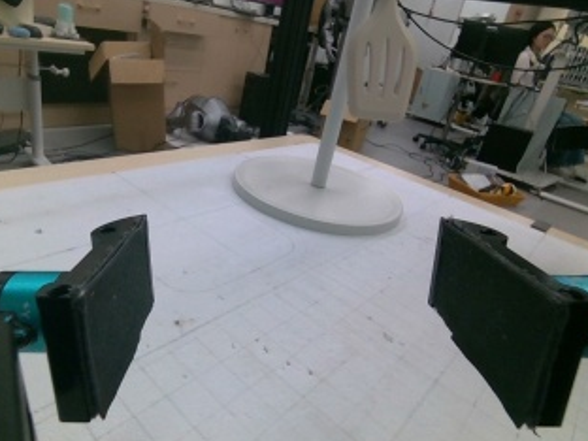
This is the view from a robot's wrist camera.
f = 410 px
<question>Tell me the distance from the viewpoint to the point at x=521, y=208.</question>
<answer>about 288.5 cm</answer>
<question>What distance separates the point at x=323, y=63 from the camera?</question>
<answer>about 355.7 cm</answer>
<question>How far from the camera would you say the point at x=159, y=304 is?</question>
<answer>about 26.5 cm</answer>
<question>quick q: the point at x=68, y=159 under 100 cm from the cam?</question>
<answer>nope</answer>
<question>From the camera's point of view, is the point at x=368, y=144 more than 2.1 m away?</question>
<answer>yep</answer>
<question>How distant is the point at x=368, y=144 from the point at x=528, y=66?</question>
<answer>about 146.8 cm</answer>
